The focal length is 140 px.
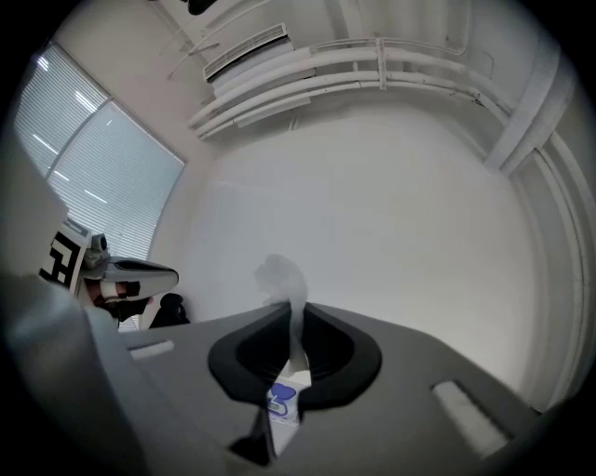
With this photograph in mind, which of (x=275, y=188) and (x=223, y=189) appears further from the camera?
(x=223, y=189)

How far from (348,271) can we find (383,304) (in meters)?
0.21

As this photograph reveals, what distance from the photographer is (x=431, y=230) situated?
0.54m

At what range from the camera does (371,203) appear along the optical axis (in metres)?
0.68

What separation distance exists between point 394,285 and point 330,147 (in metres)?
0.96

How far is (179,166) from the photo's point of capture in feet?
3.54

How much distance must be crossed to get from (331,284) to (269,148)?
121.2cm

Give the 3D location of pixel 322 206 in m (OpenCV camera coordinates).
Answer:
(0.122, -0.157, 0.763)

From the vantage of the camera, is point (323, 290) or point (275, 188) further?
point (275, 188)

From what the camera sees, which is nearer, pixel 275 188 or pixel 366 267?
pixel 366 267

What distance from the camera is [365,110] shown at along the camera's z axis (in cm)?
96.7

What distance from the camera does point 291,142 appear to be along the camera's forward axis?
1.06 metres

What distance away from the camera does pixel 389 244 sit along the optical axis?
1.930ft

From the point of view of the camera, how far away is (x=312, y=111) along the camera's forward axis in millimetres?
1189

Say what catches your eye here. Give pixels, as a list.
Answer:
- wipe (283,277)

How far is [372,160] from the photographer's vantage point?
76.5 cm

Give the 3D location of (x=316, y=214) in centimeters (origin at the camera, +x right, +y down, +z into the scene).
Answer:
(8.5, -11.5, 76.0)

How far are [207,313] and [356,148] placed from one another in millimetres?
1496
